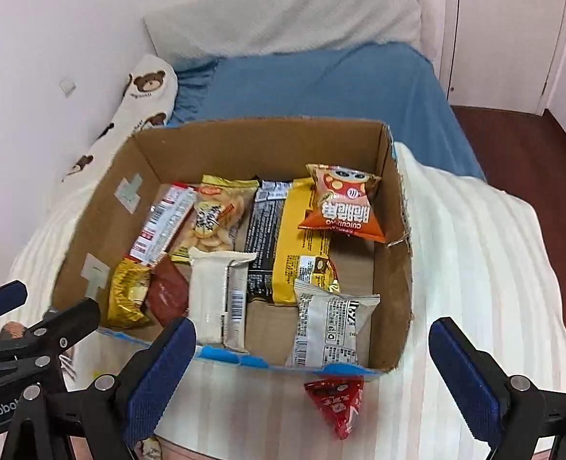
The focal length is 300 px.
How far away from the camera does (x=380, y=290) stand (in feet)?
0.895

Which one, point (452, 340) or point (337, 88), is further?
point (337, 88)

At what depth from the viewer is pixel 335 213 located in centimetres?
27.6

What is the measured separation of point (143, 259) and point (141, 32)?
5.334 feet

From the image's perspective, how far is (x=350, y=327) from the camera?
0.806 feet

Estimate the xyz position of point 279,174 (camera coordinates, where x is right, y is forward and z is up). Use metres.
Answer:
(-0.005, 0.370, 0.069)

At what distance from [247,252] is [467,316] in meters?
0.245

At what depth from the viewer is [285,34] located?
132.5 cm

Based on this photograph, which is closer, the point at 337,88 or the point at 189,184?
the point at 189,184

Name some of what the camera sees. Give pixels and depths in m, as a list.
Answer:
- small packet [151,452]: 0.251 m
- orange chip bag [344,205]: 0.276 m
- red triangular packet [338,402]: 0.243 m
- cream striped blanket [472,256]: 0.291 m

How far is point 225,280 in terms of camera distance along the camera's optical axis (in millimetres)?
283

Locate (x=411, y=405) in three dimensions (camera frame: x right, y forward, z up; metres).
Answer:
(0.122, 0.234, -0.171)

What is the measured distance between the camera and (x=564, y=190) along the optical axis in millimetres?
1088

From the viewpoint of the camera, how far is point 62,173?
3.133 feet

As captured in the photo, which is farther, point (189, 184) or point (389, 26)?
point (389, 26)

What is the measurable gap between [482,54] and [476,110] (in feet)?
1.285

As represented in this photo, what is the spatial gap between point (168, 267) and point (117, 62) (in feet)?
4.675

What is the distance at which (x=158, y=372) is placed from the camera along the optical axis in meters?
0.083
